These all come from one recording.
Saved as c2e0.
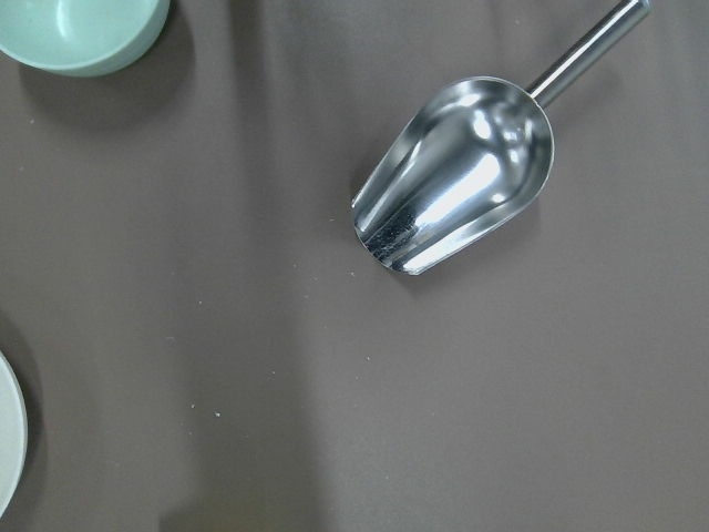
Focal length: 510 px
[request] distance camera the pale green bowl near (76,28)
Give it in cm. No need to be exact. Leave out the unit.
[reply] 38
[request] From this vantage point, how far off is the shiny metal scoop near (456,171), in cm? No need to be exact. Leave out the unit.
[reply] 35
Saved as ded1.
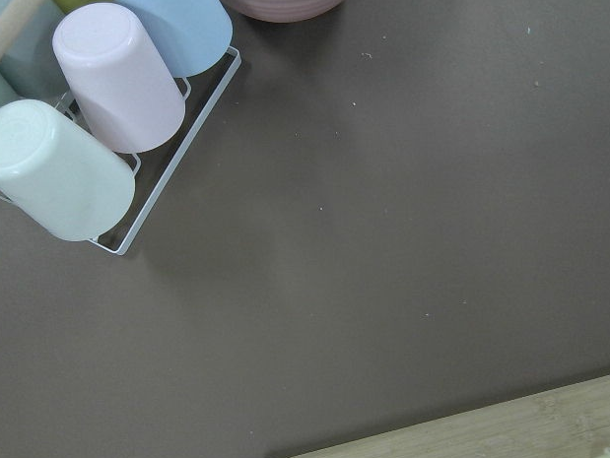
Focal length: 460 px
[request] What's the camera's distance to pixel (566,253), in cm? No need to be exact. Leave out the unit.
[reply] 42
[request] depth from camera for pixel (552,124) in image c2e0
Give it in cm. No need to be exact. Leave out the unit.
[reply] 38
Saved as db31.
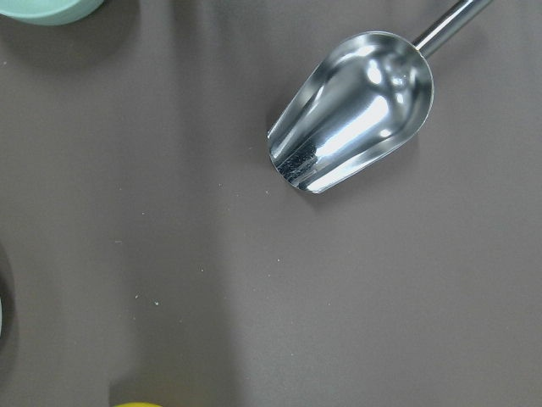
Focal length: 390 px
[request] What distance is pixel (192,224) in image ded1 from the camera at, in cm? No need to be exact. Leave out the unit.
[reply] 43
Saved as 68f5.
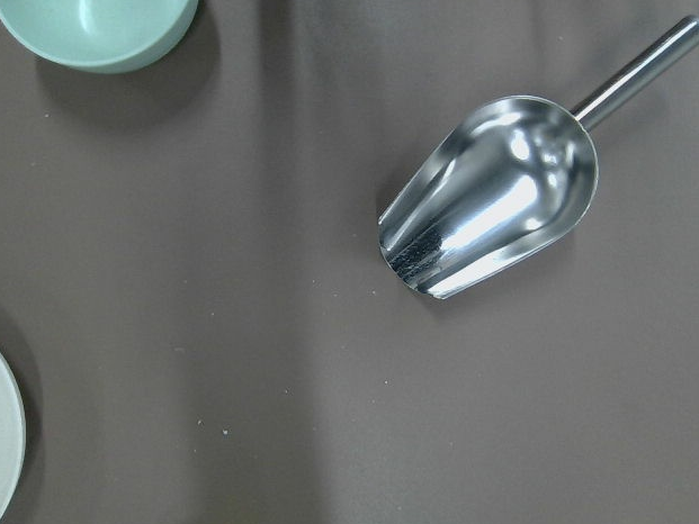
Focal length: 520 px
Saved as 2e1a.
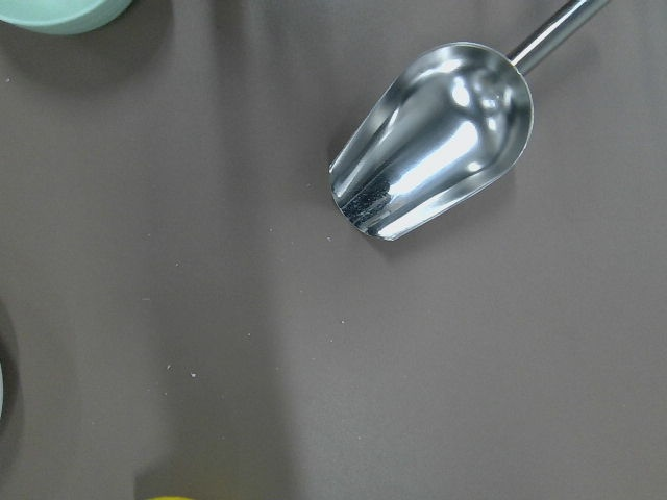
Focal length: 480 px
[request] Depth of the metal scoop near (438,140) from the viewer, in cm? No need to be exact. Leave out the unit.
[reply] 33
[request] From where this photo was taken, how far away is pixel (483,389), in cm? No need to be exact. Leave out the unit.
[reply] 36
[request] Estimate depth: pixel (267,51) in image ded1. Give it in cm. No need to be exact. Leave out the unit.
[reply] 46
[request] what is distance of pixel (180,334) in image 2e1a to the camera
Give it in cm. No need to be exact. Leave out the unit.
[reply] 36
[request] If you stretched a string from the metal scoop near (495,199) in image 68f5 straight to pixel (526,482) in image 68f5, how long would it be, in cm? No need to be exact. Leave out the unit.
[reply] 19
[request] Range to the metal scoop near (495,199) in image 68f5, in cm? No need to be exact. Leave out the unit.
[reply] 34
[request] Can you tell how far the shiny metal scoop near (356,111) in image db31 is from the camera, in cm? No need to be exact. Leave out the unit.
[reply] 33
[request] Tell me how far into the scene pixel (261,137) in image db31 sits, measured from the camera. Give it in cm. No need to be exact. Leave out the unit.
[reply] 36
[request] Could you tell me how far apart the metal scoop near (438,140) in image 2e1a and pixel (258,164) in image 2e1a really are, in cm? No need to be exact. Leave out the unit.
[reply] 13
